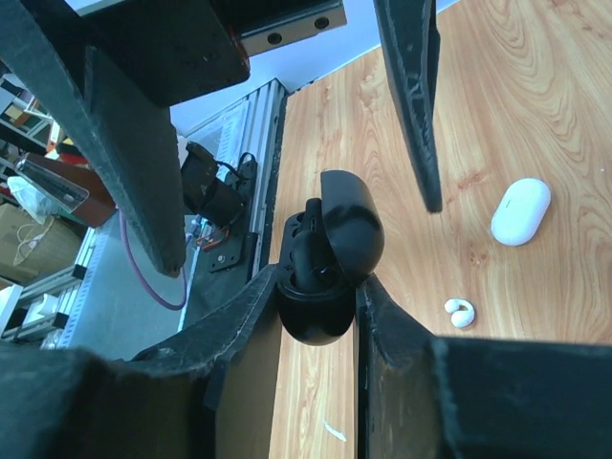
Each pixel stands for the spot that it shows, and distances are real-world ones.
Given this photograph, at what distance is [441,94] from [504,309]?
297mm

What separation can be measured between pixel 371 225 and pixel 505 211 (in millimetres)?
294

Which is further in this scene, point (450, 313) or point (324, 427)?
point (324, 427)

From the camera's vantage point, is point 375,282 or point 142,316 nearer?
point 375,282

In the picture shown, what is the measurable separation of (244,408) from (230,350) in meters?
0.014

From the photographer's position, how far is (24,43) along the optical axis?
0.386ft

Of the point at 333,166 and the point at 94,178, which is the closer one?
the point at 333,166

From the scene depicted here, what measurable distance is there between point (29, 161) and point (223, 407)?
1.045 meters

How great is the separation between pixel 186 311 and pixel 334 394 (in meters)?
0.299

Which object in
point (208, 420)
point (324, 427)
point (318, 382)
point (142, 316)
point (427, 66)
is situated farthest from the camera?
point (142, 316)

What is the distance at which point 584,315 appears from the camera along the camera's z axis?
30.6 centimetres

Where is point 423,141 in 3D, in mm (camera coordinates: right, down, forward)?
(34, -26, 116)

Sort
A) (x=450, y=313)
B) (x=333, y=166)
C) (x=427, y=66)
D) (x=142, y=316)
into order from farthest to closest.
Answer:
(x=142, y=316) → (x=333, y=166) → (x=450, y=313) → (x=427, y=66)

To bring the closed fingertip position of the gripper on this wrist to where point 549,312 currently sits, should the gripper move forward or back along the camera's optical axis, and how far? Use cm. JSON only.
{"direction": "forward", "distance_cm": 17.4}

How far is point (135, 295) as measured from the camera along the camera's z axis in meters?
0.748

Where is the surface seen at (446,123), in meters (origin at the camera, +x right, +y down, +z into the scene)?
(0.171, -0.128, 0.487)

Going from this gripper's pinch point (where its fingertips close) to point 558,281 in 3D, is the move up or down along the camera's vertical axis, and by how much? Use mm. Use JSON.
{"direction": "down", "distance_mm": 26}

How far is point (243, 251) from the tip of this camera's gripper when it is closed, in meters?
0.462

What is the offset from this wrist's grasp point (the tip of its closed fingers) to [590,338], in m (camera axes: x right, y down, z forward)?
(0.213, 0.065, 0.148)

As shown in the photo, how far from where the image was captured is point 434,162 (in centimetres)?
11.9

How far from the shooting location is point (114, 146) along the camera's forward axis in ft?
0.424

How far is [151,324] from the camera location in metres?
0.671

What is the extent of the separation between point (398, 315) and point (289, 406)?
15.18 inches

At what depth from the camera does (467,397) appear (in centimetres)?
3.1

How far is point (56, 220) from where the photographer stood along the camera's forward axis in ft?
10.532

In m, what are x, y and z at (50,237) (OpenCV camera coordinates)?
(-1.926, 0.061, 3.197)

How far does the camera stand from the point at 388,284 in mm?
432
